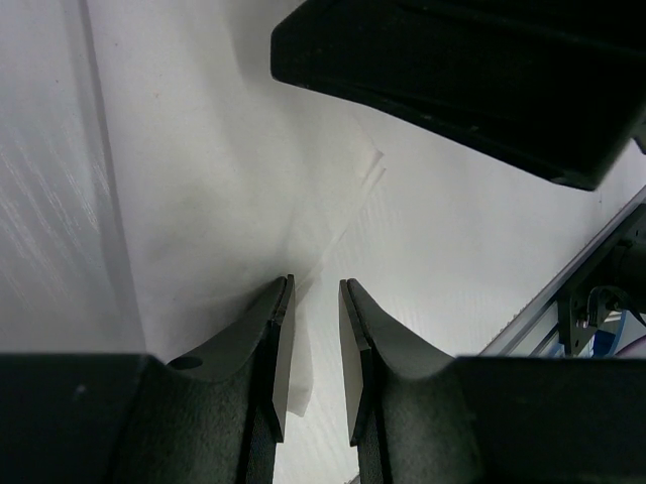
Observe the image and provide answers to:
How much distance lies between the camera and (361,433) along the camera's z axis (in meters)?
0.083

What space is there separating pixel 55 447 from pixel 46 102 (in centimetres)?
10.3

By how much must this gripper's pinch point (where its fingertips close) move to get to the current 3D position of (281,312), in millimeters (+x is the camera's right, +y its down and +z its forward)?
(-9, 1, -37)

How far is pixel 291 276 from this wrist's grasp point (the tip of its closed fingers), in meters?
0.011

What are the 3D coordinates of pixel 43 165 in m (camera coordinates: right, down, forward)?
(-0.074, -0.021, 0.103)

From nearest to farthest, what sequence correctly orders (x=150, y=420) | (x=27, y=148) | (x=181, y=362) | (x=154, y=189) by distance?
1. (x=150, y=420)
2. (x=181, y=362)
3. (x=27, y=148)
4. (x=154, y=189)

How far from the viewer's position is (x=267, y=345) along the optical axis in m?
0.091

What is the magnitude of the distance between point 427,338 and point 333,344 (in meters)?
0.069

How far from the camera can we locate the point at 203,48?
0.123m

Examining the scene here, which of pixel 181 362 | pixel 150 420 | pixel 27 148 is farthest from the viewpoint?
pixel 27 148

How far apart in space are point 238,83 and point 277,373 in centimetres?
9.4

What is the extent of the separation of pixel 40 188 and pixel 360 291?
0.313 ft

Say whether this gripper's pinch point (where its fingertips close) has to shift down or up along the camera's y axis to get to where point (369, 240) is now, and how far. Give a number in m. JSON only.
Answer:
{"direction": "up", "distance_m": 0.020}

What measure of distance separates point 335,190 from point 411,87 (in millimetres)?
76

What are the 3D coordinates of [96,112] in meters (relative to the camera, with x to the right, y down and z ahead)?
(-0.063, -0.037, 0.109)

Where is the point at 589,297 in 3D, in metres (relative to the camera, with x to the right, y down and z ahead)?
(0.231, 0.047, 0.340)

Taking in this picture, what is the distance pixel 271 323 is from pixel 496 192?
0.627 feet

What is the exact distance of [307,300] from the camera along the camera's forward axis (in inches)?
6.47

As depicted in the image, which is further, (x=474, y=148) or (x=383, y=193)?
(x=383, y=193)

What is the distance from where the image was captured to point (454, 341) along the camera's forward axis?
238mm

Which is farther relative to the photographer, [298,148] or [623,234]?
[623,234]

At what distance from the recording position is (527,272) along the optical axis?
0.932ft

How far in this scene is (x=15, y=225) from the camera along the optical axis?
10.1 centimetres

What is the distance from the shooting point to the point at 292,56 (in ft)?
0.325

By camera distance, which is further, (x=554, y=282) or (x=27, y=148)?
(x=554, y=282)

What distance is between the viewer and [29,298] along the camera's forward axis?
106mm

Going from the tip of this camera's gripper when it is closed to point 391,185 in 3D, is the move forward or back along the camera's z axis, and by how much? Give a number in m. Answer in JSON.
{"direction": "forward", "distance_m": 0.035}
